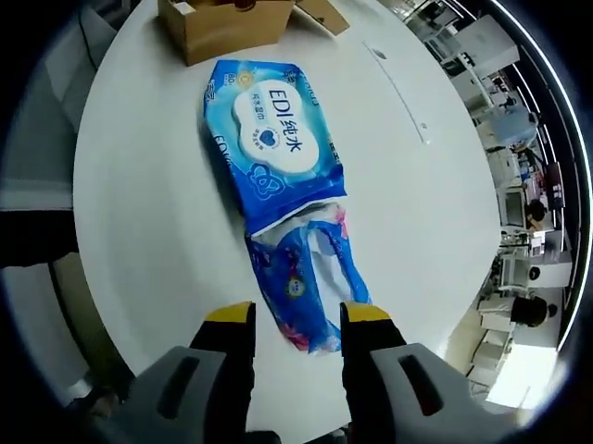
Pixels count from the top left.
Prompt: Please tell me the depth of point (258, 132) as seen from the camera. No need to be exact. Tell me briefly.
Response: Point (258, 132) has a depth from the camera of 16 centimeters.

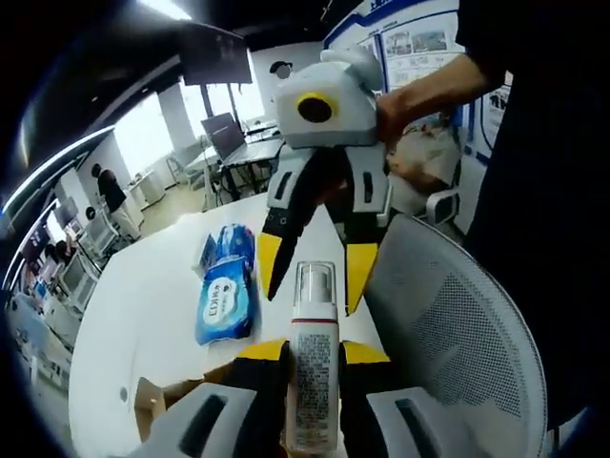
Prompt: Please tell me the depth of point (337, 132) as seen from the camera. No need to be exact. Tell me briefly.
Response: Point (337, 132) has a depth from the camera of 13 centimeters.

